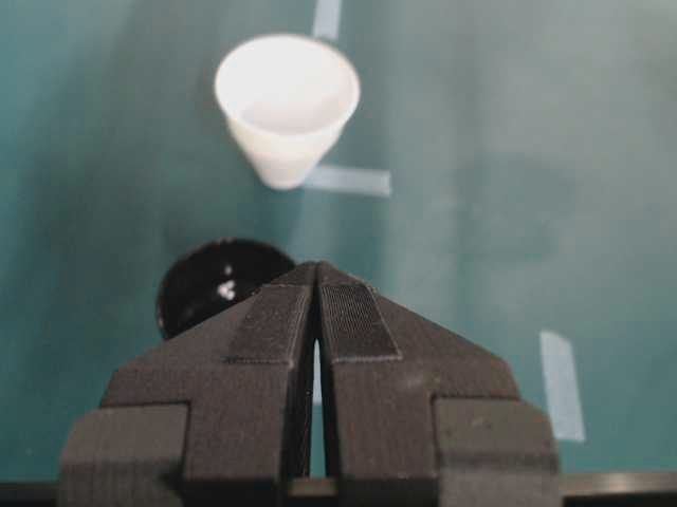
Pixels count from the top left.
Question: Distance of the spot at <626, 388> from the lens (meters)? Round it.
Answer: The spot at <626, 388> sits about 0.42 meters away.

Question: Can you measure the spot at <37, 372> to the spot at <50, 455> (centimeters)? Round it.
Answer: Just about 5 centimeters.

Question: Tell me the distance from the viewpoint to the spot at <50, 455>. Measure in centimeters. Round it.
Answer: About 37 centimeters from the camera.

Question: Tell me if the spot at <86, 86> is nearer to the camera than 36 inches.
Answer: yes

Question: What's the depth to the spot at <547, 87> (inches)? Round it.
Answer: Looks like 22 inches.

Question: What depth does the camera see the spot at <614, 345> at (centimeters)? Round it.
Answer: Estimated at 44 centimeters.

